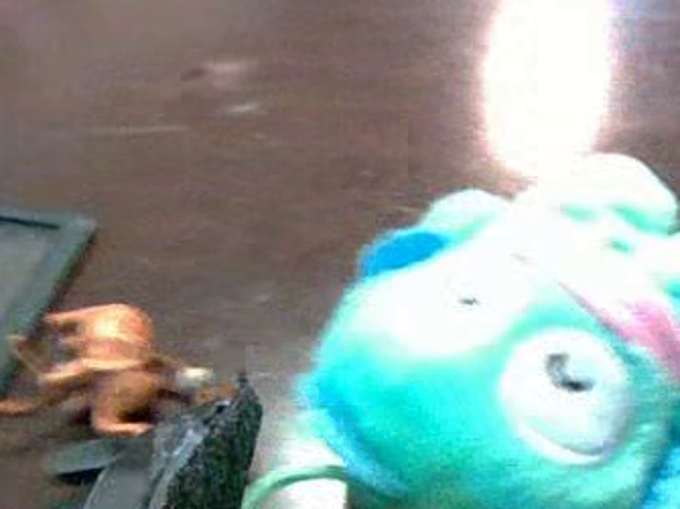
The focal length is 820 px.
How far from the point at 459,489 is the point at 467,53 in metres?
0.227

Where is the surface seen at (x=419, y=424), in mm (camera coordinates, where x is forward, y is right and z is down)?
(129, 13, 27)

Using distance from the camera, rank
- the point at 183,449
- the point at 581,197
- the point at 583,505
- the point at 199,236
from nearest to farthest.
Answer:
the point at 183,449 < the point at 583,505 < the point at 581,197 < the point at 199,236

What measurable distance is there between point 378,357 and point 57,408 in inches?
3.66

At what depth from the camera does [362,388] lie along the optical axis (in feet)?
0.439

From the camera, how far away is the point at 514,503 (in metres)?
0.127

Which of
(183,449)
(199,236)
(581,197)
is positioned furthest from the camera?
(199,236)

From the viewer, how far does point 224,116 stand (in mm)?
301

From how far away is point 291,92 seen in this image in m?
0.311

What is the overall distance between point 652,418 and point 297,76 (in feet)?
0.727

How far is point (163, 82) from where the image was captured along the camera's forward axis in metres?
0.326

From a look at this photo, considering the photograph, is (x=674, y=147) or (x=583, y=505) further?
(x=674, y=147)

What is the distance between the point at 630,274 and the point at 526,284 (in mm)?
20

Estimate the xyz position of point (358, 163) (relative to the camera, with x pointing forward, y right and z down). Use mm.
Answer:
(270, 6, -29)

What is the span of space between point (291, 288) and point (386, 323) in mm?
87

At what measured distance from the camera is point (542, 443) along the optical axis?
126 mm

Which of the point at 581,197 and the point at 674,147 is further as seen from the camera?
the point at 674,147

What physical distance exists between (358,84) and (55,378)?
16.8cm

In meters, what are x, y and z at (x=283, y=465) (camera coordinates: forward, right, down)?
(0.171, -0.012, 0.044)

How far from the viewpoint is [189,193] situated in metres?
0.263

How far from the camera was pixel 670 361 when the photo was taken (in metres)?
0.136

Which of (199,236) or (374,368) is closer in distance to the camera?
(374,368)

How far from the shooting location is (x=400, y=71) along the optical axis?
0.317 metres
